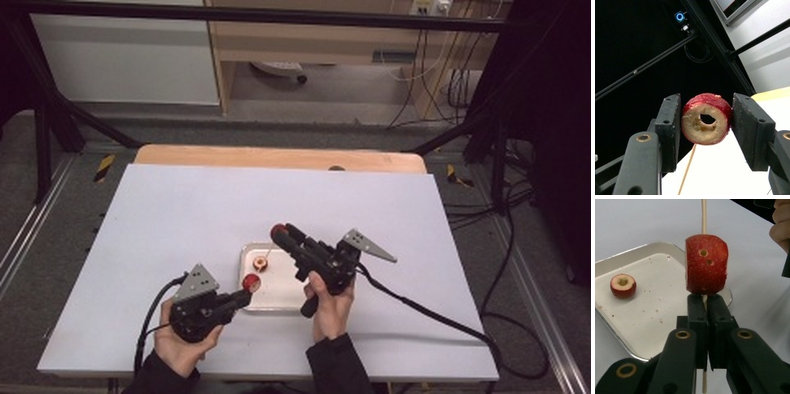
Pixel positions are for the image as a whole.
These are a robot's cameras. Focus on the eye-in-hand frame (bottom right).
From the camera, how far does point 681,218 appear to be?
38.1 centimetres

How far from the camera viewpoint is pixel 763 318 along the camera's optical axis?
0.801 ft

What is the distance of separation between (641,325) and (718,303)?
0.409 feet

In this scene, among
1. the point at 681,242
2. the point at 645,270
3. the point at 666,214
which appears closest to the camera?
the point at 645,270

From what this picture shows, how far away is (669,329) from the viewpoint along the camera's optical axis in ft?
0.647

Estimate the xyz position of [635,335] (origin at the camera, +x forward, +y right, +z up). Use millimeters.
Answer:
(183, -60, -41)

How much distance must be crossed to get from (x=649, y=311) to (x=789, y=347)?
0.179 meters

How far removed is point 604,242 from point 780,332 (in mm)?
289

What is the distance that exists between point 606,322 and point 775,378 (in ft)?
0.520

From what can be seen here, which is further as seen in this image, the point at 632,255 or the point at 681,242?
the point at 681,242

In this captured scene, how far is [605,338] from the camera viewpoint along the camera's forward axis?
0.577 ft

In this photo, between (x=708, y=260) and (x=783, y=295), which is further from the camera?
(x=783, y=295)

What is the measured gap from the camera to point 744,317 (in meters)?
0.239

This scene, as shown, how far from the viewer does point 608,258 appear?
223mm

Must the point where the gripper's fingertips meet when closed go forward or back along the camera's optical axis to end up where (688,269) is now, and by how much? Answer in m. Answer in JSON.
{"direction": "back", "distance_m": 0.023}

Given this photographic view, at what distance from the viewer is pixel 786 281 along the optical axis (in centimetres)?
31.4

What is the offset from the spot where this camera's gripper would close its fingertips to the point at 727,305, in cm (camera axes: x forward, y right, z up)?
(11.0, 3.9, -0.4)

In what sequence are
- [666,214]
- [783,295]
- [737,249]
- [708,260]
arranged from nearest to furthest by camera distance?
[708,260] < [783,295] < [737,249] < [666,214]

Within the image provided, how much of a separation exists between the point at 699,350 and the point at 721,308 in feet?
0.076

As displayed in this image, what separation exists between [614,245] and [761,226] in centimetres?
35.3

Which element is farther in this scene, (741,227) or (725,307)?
(741,227)

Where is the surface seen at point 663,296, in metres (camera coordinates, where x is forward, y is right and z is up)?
(0.225, -0.037, 0.001)

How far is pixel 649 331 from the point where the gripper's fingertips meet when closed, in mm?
97

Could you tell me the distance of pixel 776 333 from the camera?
0.233 m

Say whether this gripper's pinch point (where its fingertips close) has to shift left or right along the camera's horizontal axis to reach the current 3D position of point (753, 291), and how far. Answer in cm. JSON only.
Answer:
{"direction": "right", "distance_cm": 9.0}

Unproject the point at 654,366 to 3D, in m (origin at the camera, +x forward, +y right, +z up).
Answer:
(0.065, -0.014, -0.026)

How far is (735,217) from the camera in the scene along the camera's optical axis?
0.449m
